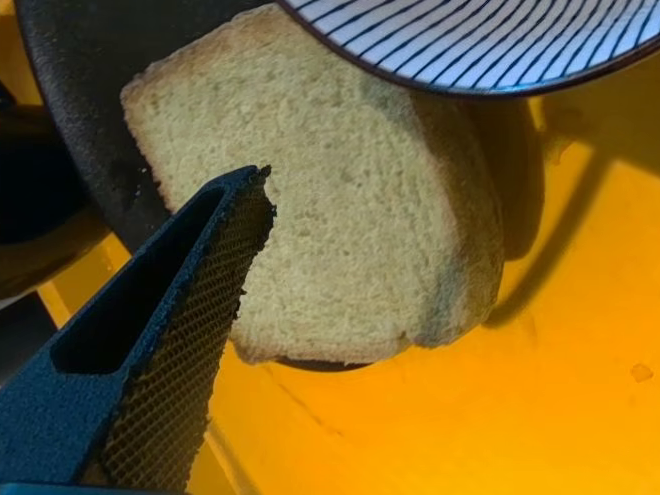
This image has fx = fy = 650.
- Euclidean the bread at (329, 201)–point (126, 40) (inches): 4.2
- deeper object, the bread at (329, 201) vs point (101, 422): bread at (329, 201)
- point (235, 9) camera range (inches): 7.3
